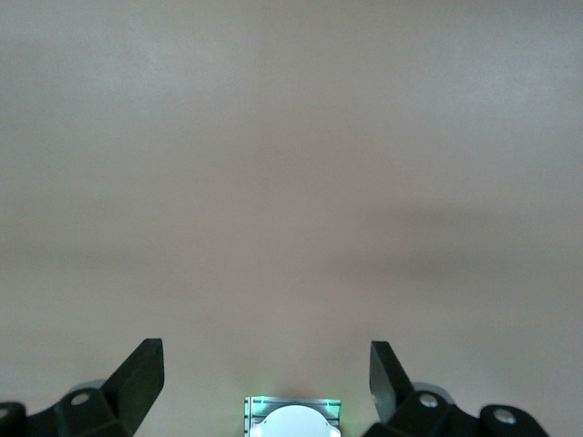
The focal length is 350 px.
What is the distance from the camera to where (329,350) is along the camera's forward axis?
2.242 feet

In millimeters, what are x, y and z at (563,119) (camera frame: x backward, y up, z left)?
(-563, 162, -435)

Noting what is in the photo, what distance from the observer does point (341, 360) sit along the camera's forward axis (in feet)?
2.263

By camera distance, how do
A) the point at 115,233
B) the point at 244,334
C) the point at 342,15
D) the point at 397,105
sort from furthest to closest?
the point at 244,334, the point at 115,233, the point at 397,105, the point at 342,15

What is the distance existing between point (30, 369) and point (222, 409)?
38.8 cm

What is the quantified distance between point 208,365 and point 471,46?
72.3 cm

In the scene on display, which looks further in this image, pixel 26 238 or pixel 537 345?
pixel 537 345

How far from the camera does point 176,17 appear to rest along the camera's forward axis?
518 mm

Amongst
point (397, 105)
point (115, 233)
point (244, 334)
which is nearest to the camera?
point (397, 105)

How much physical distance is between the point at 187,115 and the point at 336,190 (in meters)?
0.271

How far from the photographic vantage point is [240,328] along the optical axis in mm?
668

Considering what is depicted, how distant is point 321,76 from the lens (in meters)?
0.544

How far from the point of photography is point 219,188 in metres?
0.593

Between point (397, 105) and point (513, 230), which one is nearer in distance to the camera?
point (397, 105)

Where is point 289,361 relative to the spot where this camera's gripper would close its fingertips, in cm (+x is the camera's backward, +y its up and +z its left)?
(-52.7, -21.9, -0.2)

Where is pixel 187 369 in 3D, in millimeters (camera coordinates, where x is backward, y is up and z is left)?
(-695, -296, 211)

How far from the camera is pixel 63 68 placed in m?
0.538

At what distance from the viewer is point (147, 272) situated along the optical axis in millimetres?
635

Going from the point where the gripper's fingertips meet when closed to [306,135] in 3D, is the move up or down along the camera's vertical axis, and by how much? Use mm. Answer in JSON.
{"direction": "up", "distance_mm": 196}

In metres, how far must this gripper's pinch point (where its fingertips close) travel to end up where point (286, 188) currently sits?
0.444

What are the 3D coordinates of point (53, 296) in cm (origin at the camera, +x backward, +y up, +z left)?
(-64.8, -14.2, 44.6)

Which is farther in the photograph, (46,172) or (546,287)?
(546,287)

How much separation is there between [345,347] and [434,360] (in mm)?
179

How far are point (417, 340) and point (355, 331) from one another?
122 mm

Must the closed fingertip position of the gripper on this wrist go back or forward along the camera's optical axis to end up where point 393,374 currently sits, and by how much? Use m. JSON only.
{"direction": "back", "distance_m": 0.045}

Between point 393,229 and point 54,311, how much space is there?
64.6cm

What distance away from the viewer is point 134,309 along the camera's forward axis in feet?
2.151
